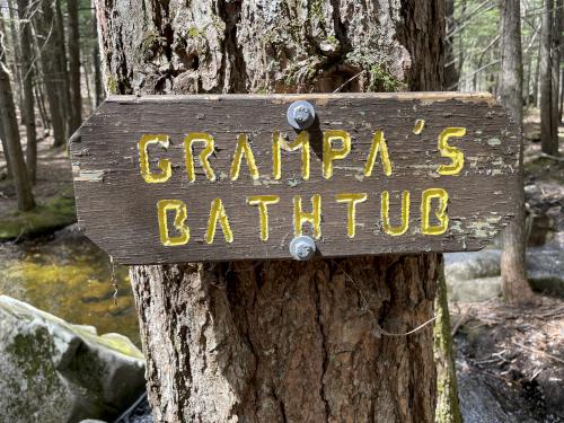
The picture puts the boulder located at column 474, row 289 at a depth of 4.95m.
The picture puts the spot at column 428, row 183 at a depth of 2.28m.
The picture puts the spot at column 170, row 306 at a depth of 2.37m.
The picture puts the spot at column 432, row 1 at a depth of 2.36m.
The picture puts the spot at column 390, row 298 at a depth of 2.37m.
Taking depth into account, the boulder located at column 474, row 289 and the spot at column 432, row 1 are 2.98m apart.
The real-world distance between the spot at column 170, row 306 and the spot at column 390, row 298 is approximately 0.73m.
